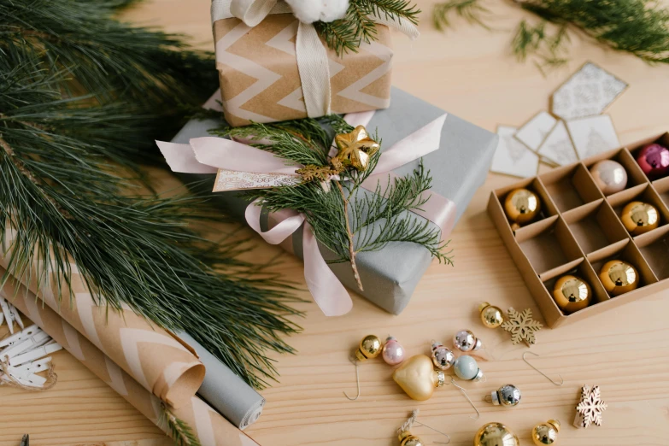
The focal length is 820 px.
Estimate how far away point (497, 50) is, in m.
0.954
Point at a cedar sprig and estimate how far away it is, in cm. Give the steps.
Pixel: (344, 197)
Edge pixels: (216, 129), (450, 261)
Size in the image = sqrt((450 - 216)^2 + (261 - 129)^2) = 269 px
Actual size ≈ 25.0 cm
Distance = focal length * actual size / size in the image = 820 * 25.0 / 269 = 76.2 cm
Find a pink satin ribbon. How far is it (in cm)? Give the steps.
Pixel: (290, 219)
Edge pixels: (169, 165), (454, 214)
Size in the image = sqrt((454 - 169)^2 + (214 - 165)^2) = 289 px
Actual size ≈ 27.3 cm
Distance = focal length * actual size / size in the image = 820 * 27.3 / 289 = 77.5 cm
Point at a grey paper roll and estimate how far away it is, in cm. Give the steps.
Pixel: (226, 389)
Edge pixels: (179, 331), (254, 422)
Size in the image = sqrt((254 - 179)^2 + (422 - 331)^2) = 118 px
Actual size ≈ 10.7 cm
Distance = focal length * actual size / size in the image = 820 * 10.7 / 118 = 74.4 cm
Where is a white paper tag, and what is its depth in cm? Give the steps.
Pixel: (586, 93)
Edge pixels: (552, 109), (619, 79)
Size in the image = sqrt((619 - 552)^2 + (109 - 79)^2) = 73 px
Actual size ≈ 8.3 cm
Distance = focal length * actual size / size in the image = 820 * 8.3 / 73 = 93.2 cm
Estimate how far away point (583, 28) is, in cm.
95.8
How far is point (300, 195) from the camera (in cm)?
75.1
